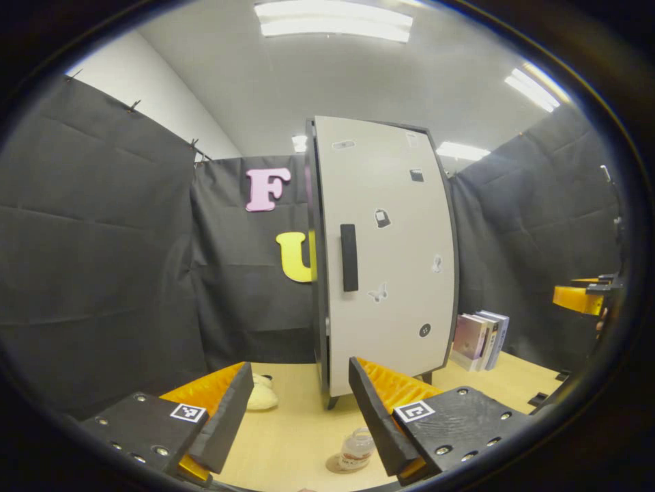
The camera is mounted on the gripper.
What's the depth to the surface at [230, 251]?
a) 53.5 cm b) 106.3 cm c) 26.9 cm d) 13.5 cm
b)
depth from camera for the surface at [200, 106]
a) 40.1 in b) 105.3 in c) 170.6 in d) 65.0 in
d)
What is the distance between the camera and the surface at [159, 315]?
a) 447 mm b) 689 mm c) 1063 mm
b)
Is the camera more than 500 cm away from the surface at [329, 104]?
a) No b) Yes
a)
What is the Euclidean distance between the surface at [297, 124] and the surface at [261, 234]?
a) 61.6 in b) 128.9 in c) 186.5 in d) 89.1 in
d)
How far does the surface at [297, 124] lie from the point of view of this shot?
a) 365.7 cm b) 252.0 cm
b)
